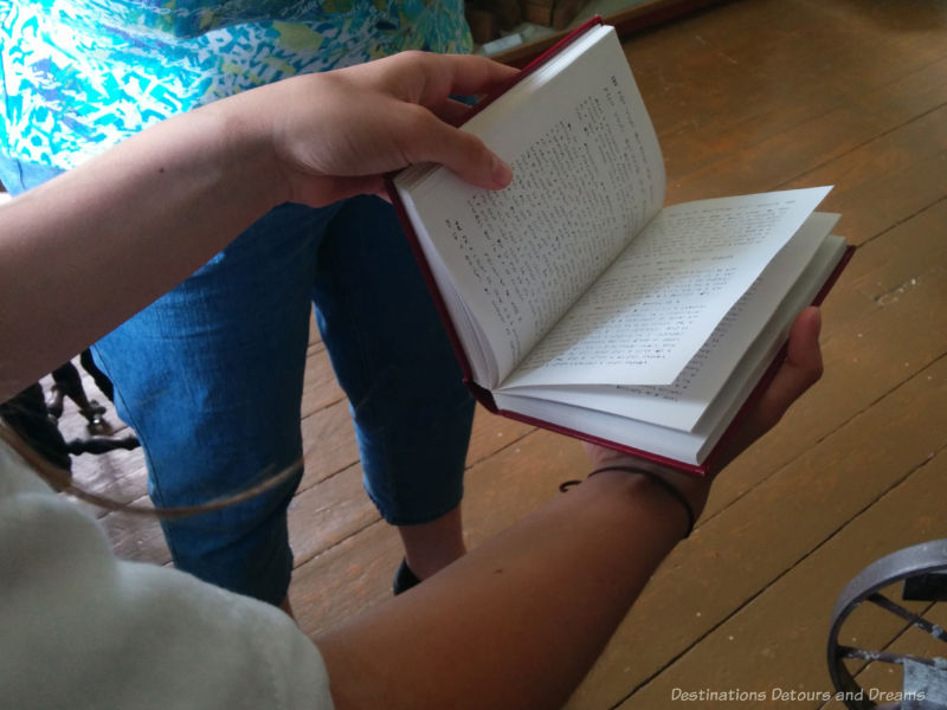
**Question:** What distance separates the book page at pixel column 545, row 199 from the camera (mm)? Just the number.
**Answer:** 516

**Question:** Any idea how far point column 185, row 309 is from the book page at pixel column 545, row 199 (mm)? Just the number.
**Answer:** 183

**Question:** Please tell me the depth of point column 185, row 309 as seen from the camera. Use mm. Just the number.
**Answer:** 521

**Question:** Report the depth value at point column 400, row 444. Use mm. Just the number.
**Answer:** 689

